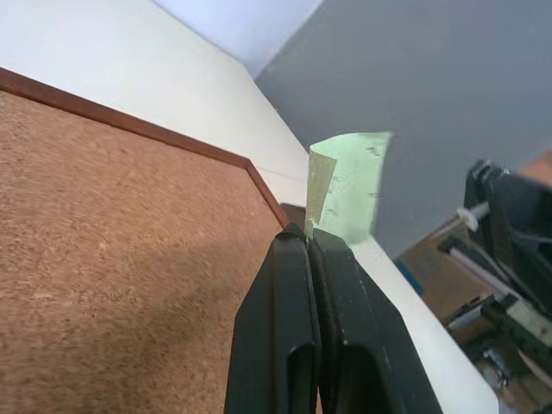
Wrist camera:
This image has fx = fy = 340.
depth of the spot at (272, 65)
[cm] 80
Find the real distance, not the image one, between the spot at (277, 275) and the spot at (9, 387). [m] 0.09
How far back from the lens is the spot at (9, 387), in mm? 93
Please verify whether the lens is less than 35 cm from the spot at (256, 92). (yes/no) no
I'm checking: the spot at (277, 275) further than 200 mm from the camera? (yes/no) no
